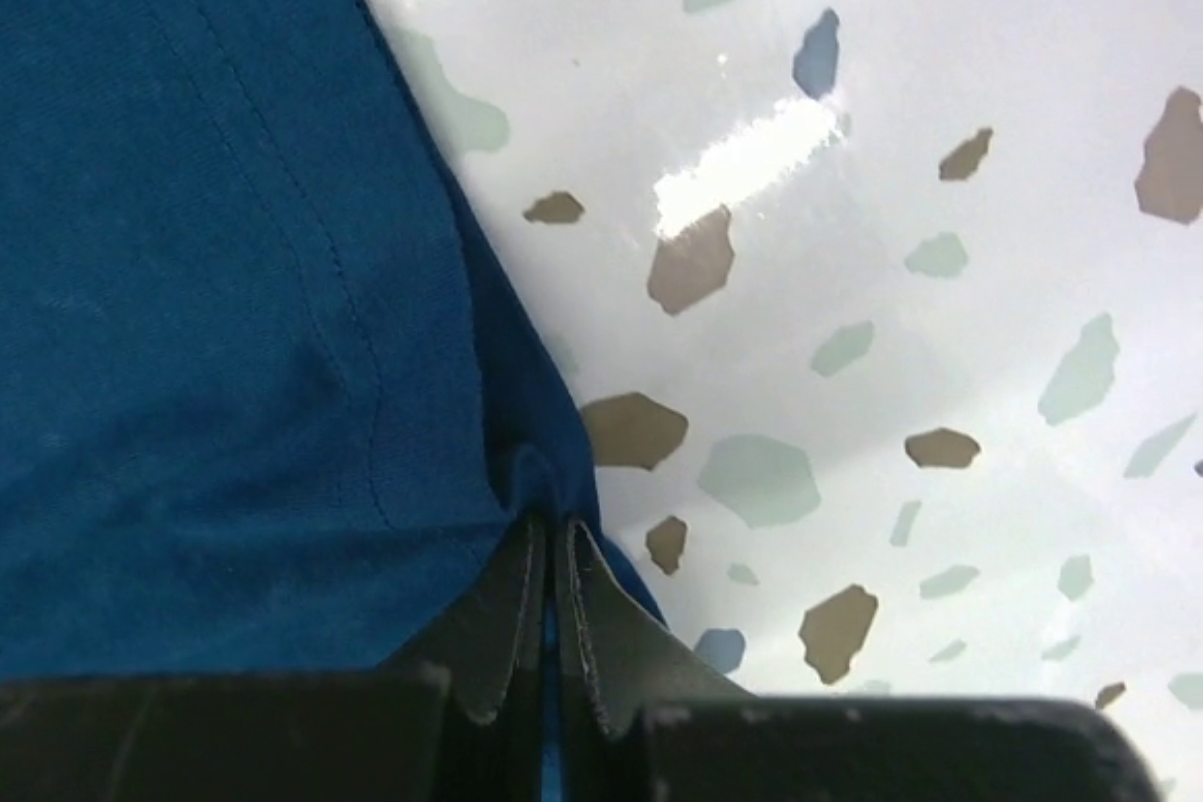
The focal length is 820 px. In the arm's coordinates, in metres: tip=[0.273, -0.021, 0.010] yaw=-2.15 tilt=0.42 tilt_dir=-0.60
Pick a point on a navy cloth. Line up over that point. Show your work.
Navy cloth: pixel (226, 406)
Going straight down, the gripper lands at: (550, 521)
Error right in the image ≈ -0.057 m
Error up in the image ≈ 0.025 m
Image right, in the arm's axes = (cos(yaw), sin(yaw)) = (cos(-2.15), sin(-2.15)) = (-0.547, -0.837)
Image up, in the arm's axes = (-sin(yaw), cos(yaw)) = (0.837, -0.547)
Move = error right × image right + error up × image up = -0.057 × (-0.547, -0.837) + 0.025 × (0.837, -0.547) = (0.052, 0.034) m
Goal = tip + move = (0.273, -0.021) + (0.052, 0.034) = (0.325, 0.013) m
Length of the move = √(0.052² + 0.034²) = 0.062 m
Already lined up (within 0.02 m)? 0.062 ≥ 0.02, so no
